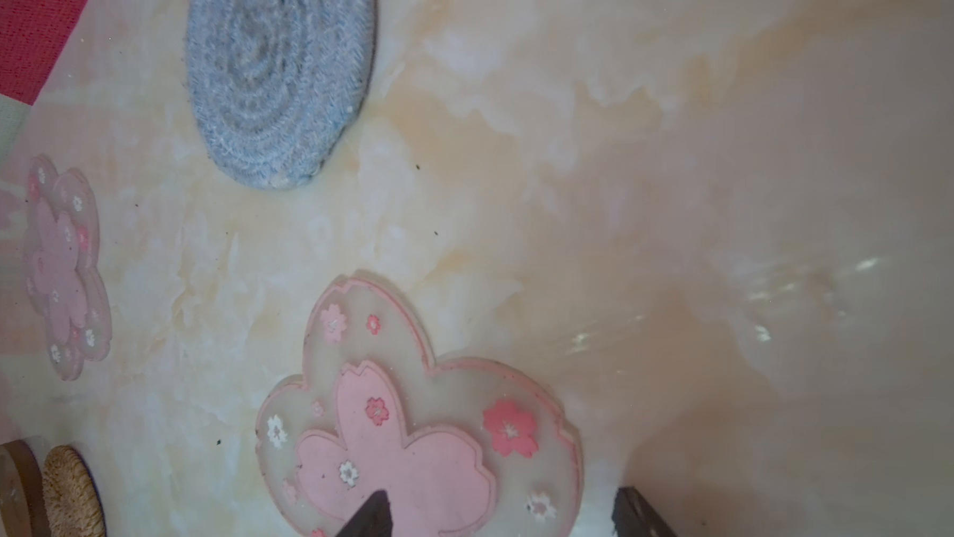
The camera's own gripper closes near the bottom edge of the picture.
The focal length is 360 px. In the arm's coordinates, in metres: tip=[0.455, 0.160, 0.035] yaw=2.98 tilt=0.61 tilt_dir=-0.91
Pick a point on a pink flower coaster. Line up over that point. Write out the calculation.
Pink flower coaster: pixel (452, 433)
Going straight down, the gripper lands at: (526, 476)
Offset right in the image ≈ -0.027 m
Offset up in the image ≈ 0.009 m
Image right, in the arm's axes = (cos(yaw), sin(yaw)) = (cos(2.98), sin(2.98)) = (-0.987, 0.161)
Image up, in the arm's axes = (-sin(yaw), cos(yaw)) = (-0.161, -0.987)
Move = offset right × image right + offset up × image up = -0.027 × (-0.987, 0.161) + 0.009 × (-0.161, -0.987) = (0.025, -0.013) m
Goal = tip + move = (0.455, 0.160) + (0.025, -0.013) = (0.480, 0.147) m
Length of the move = √(0.025² + (-0.013)²) = 0.028 m
Lined up before the move (within 0.02 m)? 0.028 ≥ 0.02, so no
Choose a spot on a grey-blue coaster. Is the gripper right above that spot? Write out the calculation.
Grey-blue coaster: pixel (279, 58)
Going straight down, the gripper lands at: (526, 476)
Offset right in the image ≈ -0.096 m
Offset up in the image ≈ 0.135 m
Image right, in the arm's axes = (cos(yaw), sin(yaw)) = (cos(2.98), sin(2.98)) = (-0.987, 0.161)
Image up, in the arm's axes = (-sin(yaw), cos(yaw)) = (-0.161, -0.987)
Move = offset right × image right + offset up × image up = -0.096 × (-0.987, 0.161) + 0.135 × (-0.161, -0.987) = (0.073, -0.149) m
Goal = tip + move = (0.455, 0.160) + (0.073, -0.149) = (0.528, 0.011) m
Length of the move = √(0.073² + (-0.149)²) = 0.166 m
Lined up (within 0.02 m)? 0.166 ≥ 0.02, so no
